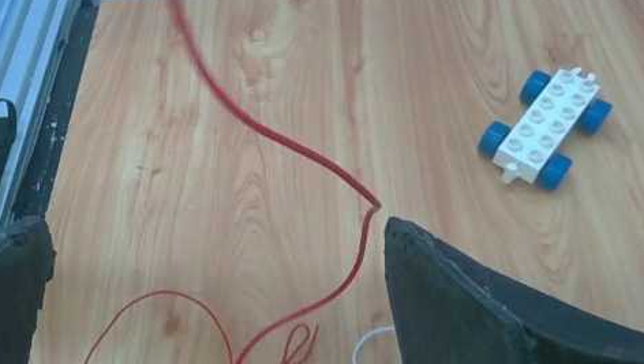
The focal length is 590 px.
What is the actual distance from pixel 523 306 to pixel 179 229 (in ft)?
1.24

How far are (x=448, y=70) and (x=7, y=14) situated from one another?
0.44 meters

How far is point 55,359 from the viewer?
0.39 metres

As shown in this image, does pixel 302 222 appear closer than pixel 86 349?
No

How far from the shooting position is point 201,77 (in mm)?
524

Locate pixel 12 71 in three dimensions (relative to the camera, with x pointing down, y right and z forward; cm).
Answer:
(-10.7, -29.9, 52.7)

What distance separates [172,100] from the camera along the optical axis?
20.08 inches

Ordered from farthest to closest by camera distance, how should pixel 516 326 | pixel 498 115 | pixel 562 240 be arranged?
pixel 498 115, pixel 562 240, pixel 516 326

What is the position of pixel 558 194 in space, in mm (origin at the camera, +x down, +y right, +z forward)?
(9, 171, 459)

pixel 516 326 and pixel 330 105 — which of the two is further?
pixel 330 105

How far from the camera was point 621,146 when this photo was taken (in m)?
0.48

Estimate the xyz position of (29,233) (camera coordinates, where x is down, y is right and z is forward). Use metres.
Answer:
(0.012, -0.067, 0.126)

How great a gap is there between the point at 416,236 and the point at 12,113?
455mm

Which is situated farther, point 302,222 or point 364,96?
point 364,96

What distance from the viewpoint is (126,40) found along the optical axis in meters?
0.55

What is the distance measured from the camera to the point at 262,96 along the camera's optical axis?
511mm

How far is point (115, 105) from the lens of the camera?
50.7 centimetres

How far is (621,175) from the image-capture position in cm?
46.7

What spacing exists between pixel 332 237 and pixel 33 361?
9.08 inches

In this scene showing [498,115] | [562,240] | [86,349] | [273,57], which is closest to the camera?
[86,349]

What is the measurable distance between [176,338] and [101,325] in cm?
5.7

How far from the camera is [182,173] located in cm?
46.9

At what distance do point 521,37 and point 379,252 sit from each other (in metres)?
0.25
